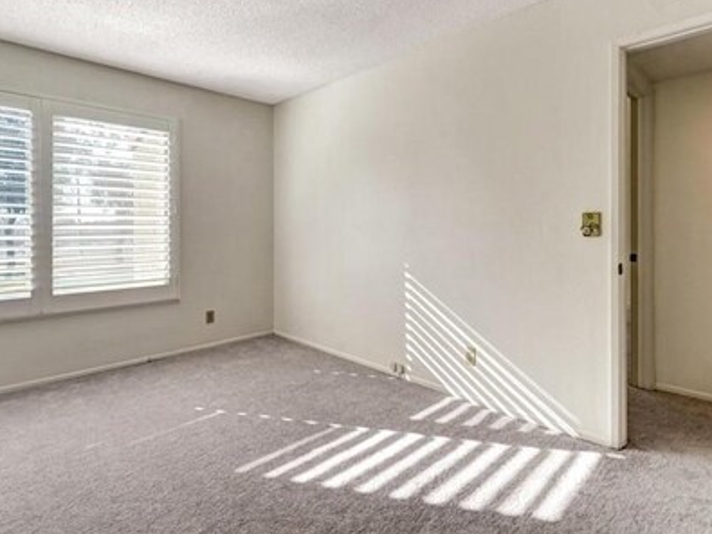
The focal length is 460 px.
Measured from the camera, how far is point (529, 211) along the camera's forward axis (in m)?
2.62

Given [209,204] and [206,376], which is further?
[209,204]

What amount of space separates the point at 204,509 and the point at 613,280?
217cm

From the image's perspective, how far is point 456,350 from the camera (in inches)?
125

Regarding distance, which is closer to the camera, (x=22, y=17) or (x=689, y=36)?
(x=689, y=36)

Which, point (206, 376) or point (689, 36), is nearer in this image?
point (689, 36)

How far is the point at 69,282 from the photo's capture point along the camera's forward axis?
12.5ft

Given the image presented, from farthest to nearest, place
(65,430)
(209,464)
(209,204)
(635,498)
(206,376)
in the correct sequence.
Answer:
(209,204), (206,376), (65,430), (209,464), (635,498)

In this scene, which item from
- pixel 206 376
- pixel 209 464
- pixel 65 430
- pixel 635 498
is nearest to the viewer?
pixel 635 498

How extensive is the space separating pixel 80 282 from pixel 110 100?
4.99 ft

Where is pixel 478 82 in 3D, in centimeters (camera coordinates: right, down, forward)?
(82, -122, 284)

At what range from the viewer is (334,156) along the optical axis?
4.19 m

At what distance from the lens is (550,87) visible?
8.03 ft

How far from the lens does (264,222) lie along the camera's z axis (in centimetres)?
500

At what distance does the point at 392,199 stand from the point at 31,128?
107 inches

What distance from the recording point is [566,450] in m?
2.37

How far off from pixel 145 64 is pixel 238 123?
42.8 inches

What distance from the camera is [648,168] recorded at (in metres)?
3.12

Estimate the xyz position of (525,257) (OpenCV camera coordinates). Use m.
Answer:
(1.03, -0.07, 2.66)

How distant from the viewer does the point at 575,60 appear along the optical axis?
2.32 metres

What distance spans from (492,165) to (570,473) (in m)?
1.75

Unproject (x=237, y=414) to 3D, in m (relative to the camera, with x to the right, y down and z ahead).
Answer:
(-0.73, 0.91, 3.04)

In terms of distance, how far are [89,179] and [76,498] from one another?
2.57 m
